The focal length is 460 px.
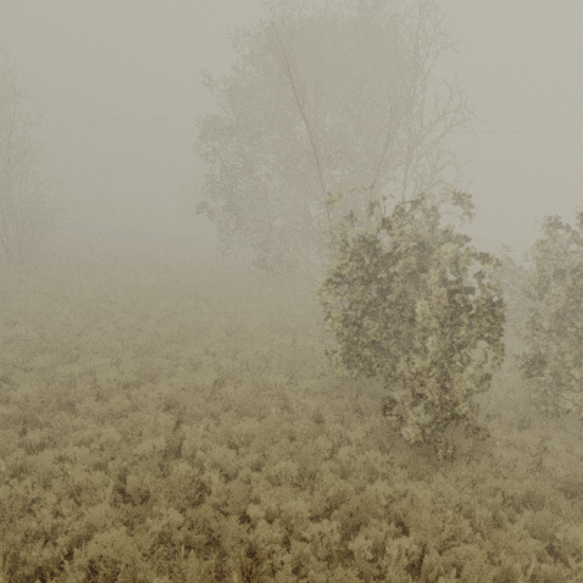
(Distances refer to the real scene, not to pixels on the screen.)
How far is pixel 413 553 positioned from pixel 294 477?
2.62 meters

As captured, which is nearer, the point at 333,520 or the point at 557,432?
the point at 333,520

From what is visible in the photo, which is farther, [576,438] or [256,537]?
[576,438]

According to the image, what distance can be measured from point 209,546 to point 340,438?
12.7 feet

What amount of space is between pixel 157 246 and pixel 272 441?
28.1 metres

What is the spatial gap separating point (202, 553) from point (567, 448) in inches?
313

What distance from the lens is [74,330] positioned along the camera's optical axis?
16.4 m

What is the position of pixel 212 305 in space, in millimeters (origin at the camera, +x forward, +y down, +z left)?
(19403, 702, 3107)

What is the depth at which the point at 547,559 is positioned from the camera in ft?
20.5

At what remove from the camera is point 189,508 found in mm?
7773

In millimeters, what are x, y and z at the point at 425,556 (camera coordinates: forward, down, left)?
(6079, 3841, -1927)

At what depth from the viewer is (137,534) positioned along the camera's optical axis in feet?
21.5

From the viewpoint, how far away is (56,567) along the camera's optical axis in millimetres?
6614

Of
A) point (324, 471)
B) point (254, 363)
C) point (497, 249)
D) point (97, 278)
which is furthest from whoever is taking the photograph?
point (497, 249)

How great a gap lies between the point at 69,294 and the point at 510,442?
18223mm

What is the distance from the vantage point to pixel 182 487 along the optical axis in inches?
293

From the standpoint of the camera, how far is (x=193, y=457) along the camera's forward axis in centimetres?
914

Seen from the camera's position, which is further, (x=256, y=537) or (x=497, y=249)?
(x=497, y=249)

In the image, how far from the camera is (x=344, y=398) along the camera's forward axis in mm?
11229

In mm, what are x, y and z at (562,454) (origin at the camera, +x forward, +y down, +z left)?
(8783, 3452, -5740)

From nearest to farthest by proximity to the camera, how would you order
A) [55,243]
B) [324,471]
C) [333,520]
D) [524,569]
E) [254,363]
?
[524,569]
[333,520]
[324,471]
[254,363]
[55,243]
